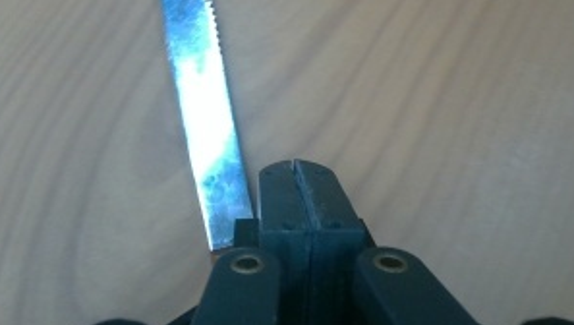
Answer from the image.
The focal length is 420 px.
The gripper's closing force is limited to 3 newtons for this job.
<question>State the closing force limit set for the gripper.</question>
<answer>The closing force limit is 3 newtons.</answer>
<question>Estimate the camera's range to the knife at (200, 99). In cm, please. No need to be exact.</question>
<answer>about 12 centimeters</answer>
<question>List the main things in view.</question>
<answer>Shiny blade, dark gripper, tabletop</answer>
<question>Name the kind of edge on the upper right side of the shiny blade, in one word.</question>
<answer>Serrated</answer>
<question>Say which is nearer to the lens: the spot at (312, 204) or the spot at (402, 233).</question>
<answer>the spot at (312, 204)</answer>
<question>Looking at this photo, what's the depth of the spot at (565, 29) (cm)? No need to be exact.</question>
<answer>about 13 centimeters</answer>
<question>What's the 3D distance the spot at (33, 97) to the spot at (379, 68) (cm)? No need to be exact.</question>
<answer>about 10 centimeters</answer>
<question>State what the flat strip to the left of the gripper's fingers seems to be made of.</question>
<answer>It seems to be made of shiny metal.</answer>
